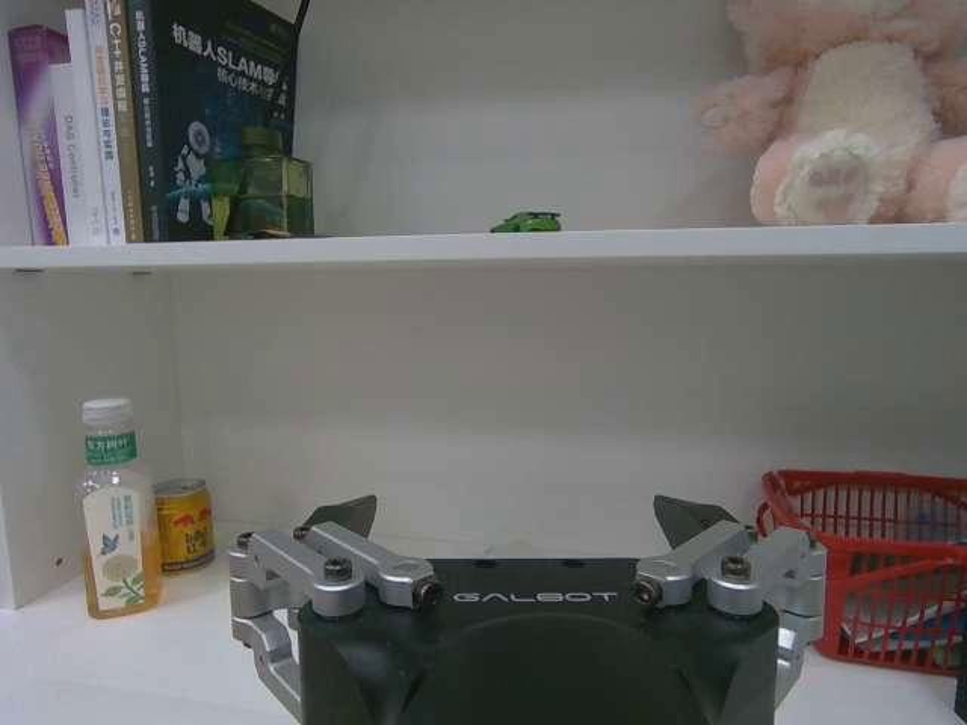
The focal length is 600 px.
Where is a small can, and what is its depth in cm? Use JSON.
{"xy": [185, 523], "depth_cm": 63.1}
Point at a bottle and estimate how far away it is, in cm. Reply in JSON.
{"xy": [120, 511], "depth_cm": 54.6}
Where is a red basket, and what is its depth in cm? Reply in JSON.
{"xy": [878, 567], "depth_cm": 44.9}
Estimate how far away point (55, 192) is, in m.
0.568
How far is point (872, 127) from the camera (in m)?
0.441
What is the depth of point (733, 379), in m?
0.626
